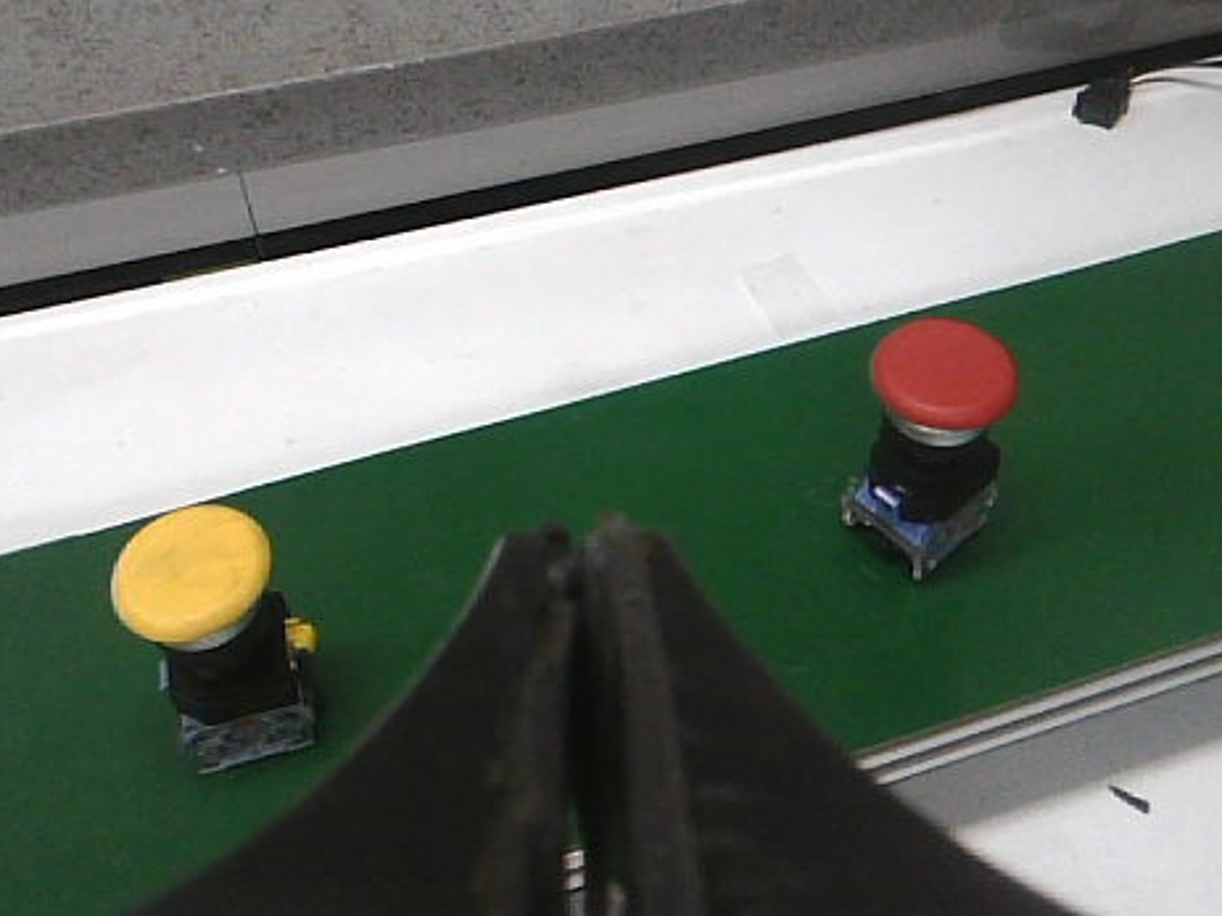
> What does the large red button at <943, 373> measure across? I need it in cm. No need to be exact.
4cm
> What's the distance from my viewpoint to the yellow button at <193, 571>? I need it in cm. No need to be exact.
31cm
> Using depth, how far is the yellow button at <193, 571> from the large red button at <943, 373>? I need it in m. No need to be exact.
0.20m
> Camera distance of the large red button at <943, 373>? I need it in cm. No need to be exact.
34cm
